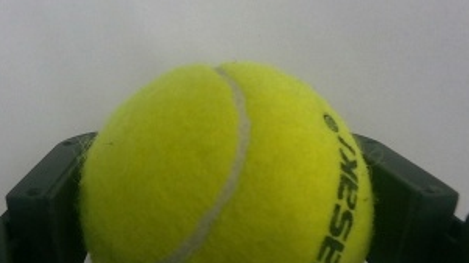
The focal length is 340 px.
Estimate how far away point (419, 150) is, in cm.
11.5
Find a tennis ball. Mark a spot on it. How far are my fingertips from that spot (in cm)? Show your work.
Where the fingertips would meet: at (217, 181), depth ≈ 11.2 cm
Tennis ball: at (226, 206), depth ≈ 6.2 cm
Ahead = object depth - fingertip depth = 6.2 - 11.2 = -5.0 cm
Right of the fingertips ≈ -0.2 cm
Down from the fingertips ≈ 0.2 cm
Distance = √(ahead² + right² + down²) = √((-5.0)² + (-0.2)² + 0.2²) = 5.0 cm
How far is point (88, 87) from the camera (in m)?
0.117
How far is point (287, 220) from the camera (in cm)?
6.2
